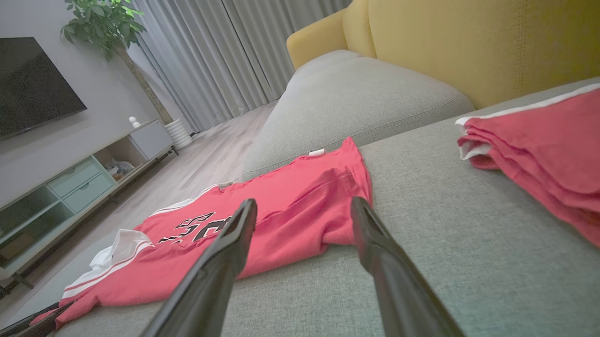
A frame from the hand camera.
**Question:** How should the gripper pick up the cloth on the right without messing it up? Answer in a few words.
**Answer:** Grip all layers together and lift gently.

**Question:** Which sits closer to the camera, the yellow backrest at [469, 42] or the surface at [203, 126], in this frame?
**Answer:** the yellow backrest at [469, 42]

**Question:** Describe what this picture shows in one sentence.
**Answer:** Two dark gripper fingers reach toward a red garment with white trim spread on a grey sofa, with another folded red cloth to the right and a living room with a TV and a plant behind.

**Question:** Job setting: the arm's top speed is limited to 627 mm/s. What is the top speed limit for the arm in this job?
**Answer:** The arm's top speed is limited to 627 mm/s.

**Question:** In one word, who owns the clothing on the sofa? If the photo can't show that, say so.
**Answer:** Unknown

